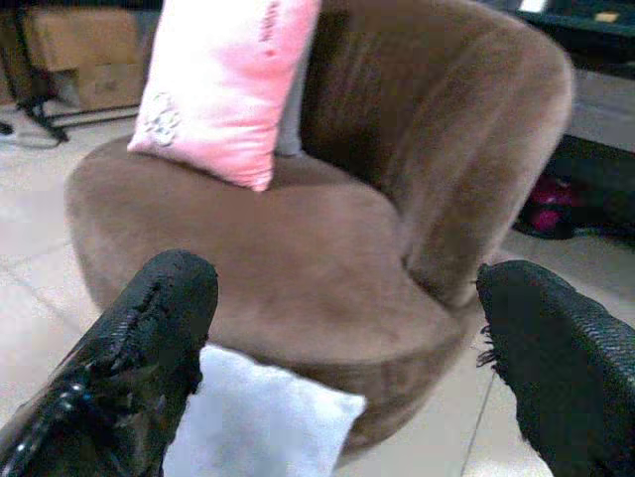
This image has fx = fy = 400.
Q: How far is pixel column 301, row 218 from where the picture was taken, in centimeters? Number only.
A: 63.6
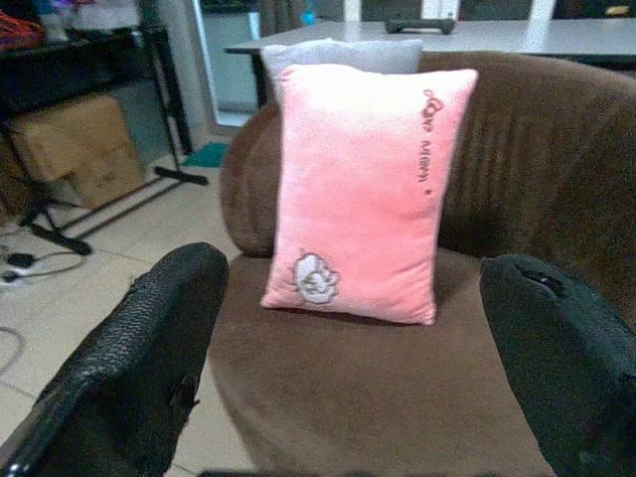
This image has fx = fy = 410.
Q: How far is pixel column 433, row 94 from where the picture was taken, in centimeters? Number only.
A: 56.3
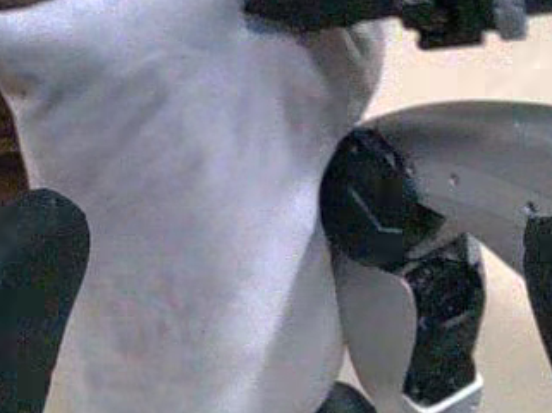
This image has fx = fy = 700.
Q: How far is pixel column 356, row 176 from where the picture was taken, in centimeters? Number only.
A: 40.4
